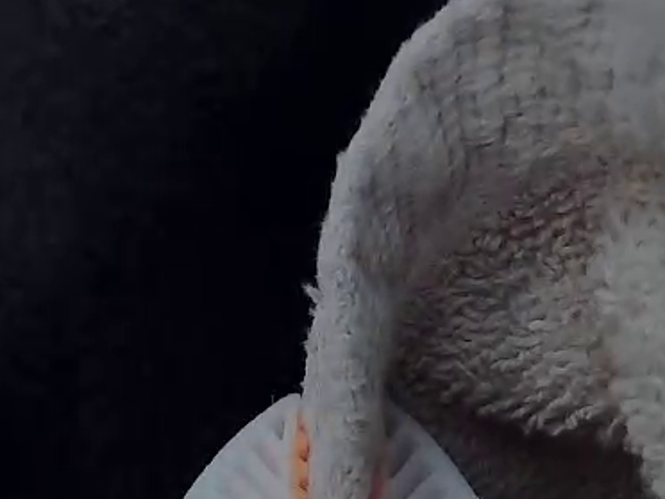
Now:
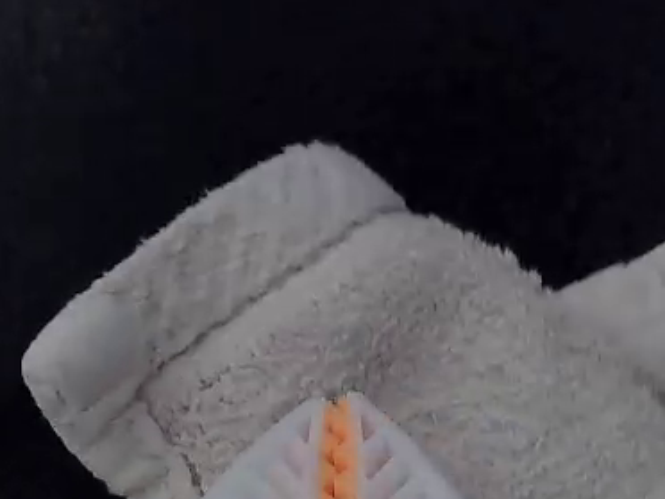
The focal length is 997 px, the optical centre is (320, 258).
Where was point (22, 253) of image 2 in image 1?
[42, 214]
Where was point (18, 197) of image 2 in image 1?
[37, 163]
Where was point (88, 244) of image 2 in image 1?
[97, 198]
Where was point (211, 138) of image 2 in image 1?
[199, 85]
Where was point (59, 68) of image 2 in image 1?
[68, 39]
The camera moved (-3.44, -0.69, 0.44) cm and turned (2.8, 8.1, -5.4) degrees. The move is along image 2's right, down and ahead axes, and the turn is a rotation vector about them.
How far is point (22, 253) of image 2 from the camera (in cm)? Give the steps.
Same point in image 1: (42, 214)
Lens distortion: too large to triangulate
Depth by eye: about 24.1 cm
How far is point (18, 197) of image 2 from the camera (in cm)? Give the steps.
Same point in image 1: (37, 163)
Lens distortion: too large to triangulate
Depth by eye: about 25.0 cm
